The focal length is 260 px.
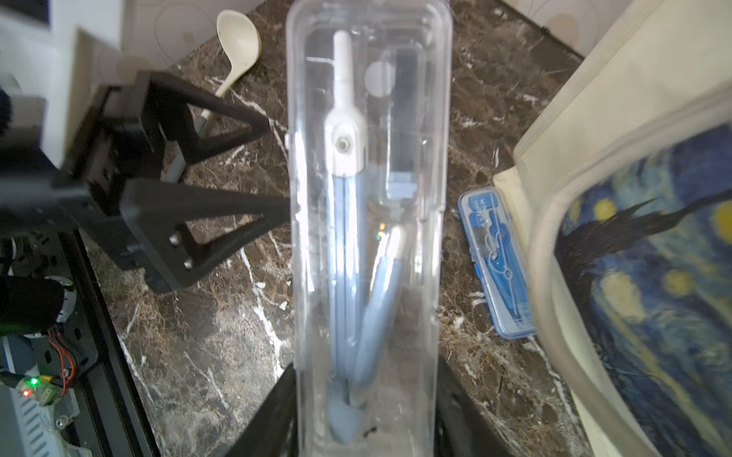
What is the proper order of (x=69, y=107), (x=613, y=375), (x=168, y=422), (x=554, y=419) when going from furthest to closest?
(x=168, y=422) → (x=554, y=419) → (x=613, y=375) → (x=69, y=107)

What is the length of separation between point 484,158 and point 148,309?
471 millimetres

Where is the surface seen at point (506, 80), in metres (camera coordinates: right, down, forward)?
(0.202, -0.195, 0.366)

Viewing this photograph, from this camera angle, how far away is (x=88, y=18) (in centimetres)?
10.1

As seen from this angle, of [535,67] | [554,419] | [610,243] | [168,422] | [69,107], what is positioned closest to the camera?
[69,107]

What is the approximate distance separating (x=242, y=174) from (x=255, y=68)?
0.593ft

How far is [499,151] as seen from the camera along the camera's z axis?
0.337 m

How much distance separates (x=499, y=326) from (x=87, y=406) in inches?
18.81

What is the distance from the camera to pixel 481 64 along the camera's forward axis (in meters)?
0.377

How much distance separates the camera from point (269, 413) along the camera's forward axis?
69 millimetres

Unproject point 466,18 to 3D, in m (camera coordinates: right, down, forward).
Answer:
(0.161, -0.307, 0.403)

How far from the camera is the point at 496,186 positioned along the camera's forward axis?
0.320m

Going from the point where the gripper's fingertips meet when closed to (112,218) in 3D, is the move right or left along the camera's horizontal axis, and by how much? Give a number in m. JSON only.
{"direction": "left", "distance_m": 0.127}

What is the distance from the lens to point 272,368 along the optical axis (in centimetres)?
29.1

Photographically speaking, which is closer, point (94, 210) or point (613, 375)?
point (94, 210)

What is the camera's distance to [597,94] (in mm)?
167

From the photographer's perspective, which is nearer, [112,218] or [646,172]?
[112,218]

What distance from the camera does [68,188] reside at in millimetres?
115

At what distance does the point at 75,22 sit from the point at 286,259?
0.826ft

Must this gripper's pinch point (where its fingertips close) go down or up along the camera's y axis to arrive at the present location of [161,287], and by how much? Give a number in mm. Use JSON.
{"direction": "up", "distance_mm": 18}

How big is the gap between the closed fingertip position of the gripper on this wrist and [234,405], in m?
0.275

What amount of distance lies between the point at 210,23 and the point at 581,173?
626 mm

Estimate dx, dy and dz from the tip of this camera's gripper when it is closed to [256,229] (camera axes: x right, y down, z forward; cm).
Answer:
(-7.0, -4.9, 6.9)

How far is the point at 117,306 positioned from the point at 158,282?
0.285 m

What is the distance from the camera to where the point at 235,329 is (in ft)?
1.009

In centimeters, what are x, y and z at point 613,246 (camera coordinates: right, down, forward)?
(16.8, 1.3, 17.3)
